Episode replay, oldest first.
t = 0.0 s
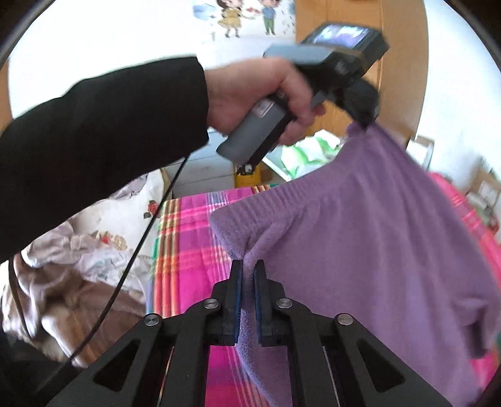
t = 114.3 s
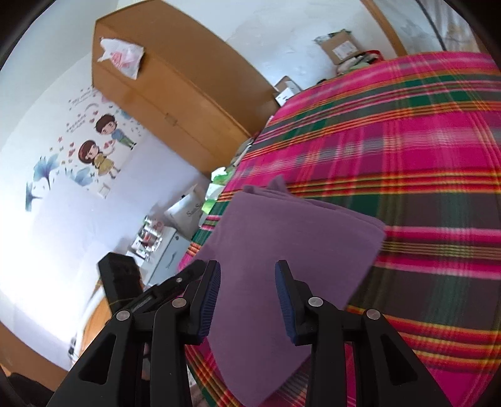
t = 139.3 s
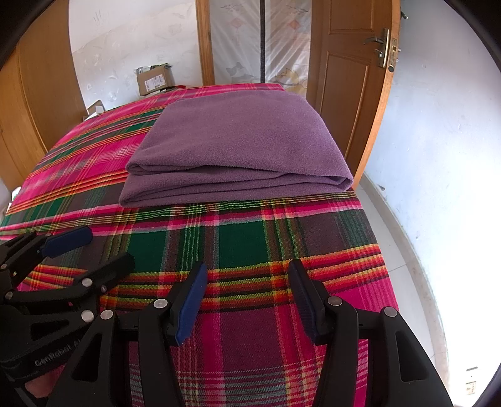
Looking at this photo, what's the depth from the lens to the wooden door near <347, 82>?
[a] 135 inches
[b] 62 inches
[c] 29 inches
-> c
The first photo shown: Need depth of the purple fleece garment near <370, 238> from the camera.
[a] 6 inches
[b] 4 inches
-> a
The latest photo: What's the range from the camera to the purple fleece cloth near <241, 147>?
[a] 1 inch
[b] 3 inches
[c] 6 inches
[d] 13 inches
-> c
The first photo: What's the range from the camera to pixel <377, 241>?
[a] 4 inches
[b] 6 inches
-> b
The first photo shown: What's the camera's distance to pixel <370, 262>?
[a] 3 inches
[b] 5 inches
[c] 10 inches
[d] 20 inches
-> b
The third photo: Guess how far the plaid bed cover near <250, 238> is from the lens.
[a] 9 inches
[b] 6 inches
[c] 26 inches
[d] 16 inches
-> b
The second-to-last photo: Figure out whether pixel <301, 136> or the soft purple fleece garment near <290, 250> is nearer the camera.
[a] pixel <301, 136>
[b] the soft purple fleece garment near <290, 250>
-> b
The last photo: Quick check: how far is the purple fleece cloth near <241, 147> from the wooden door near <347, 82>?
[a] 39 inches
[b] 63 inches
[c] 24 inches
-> a
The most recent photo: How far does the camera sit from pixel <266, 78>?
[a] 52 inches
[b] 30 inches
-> a
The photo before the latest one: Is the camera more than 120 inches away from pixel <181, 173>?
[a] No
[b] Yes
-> a
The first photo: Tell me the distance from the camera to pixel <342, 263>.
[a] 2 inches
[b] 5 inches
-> b
